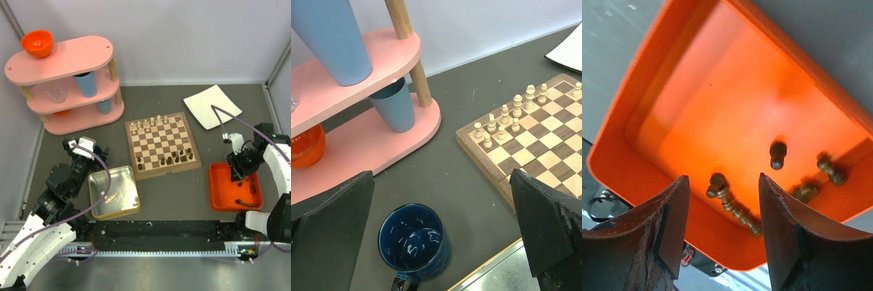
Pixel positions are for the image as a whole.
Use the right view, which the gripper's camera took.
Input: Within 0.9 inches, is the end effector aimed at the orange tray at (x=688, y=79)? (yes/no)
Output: No.
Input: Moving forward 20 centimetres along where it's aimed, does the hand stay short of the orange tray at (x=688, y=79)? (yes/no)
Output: No.
